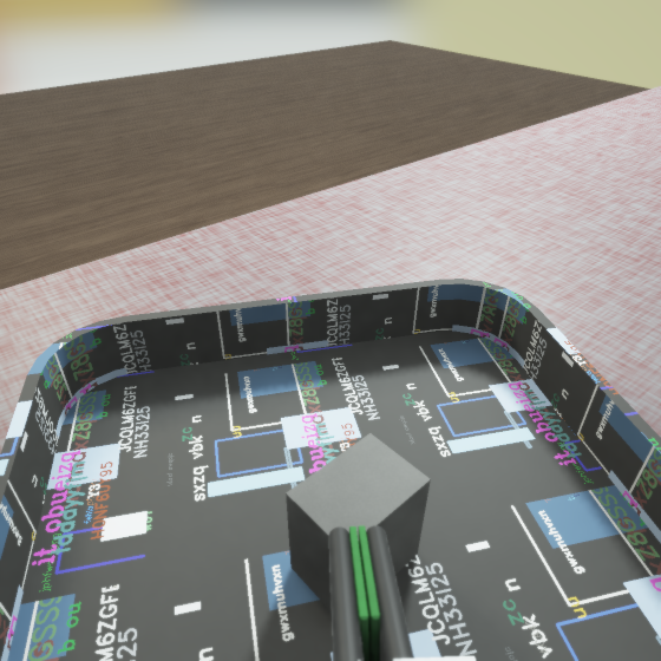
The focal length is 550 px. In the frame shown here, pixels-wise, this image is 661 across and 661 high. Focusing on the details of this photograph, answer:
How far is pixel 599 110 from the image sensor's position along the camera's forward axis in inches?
29.08

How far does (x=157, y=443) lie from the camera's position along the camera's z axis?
0.254 m

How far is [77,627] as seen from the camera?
18.7 cm

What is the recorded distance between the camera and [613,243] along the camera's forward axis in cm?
42.5

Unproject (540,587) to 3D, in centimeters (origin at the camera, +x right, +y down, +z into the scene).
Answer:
(7.6, 9.3, 19.9)

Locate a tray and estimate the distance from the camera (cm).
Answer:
[264,399], 27.8 cm

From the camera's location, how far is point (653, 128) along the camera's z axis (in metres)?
0.674

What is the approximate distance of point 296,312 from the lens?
0.295m

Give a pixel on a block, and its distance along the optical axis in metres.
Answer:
[355, 501], 0.176 metres

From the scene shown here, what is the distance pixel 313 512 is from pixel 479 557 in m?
0.077

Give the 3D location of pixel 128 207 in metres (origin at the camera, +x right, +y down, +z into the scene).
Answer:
(-0.846, -0.516, 2.291)

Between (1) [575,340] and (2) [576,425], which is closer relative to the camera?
(2) [576,425]

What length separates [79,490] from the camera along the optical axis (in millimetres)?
233

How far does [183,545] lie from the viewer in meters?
0.212

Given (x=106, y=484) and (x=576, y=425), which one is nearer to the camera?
(x=106, y=484)

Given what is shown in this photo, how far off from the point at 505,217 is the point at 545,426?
0.247m

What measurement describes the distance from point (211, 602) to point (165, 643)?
0.062 feet

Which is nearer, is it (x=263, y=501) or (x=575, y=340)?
(x=263, y=501)

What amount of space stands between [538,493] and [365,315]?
12.8cm
